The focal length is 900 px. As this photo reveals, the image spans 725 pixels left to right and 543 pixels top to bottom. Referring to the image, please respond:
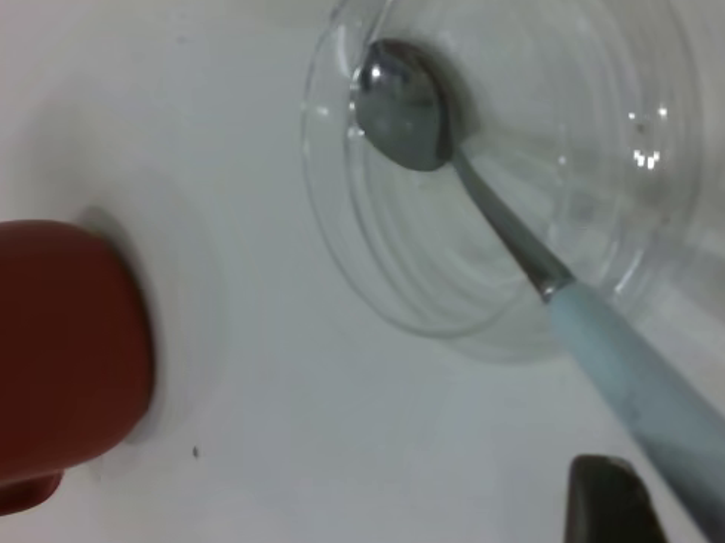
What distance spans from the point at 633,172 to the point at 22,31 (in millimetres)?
301

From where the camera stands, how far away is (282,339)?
26.7cm

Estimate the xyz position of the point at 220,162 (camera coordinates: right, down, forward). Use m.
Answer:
(-0.044, -0.034, 0.278)

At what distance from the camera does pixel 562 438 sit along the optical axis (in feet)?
0.62

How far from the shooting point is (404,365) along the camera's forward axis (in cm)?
22.6

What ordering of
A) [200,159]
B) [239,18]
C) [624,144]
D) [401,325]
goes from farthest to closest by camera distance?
[200,159], [239,18], [401,325], [624,144]

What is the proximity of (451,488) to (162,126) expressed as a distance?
158 mm

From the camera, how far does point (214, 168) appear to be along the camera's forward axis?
28.1cm

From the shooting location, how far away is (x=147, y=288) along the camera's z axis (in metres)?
0.33

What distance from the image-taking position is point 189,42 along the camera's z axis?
0.922 feet

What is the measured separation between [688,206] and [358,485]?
12.9cm

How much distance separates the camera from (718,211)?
0.15 m

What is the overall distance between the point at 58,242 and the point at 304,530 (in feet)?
0.46

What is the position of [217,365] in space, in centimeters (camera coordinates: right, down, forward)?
(-4.8, 3.1, 30.1)

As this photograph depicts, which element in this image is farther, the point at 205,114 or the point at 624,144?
the point at 205,114

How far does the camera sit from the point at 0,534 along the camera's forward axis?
20.91 inches

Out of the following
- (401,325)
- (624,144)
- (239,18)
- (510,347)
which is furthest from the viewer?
(239,18)

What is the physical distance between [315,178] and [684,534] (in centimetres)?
12.7

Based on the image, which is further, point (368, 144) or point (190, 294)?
point (190, 294)

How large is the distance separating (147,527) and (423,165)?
23.1 cm

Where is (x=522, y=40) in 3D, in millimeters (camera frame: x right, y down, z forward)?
(32, -46, 181)

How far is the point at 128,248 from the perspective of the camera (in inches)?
13.28

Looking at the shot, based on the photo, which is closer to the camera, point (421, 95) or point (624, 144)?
point (624, 144)
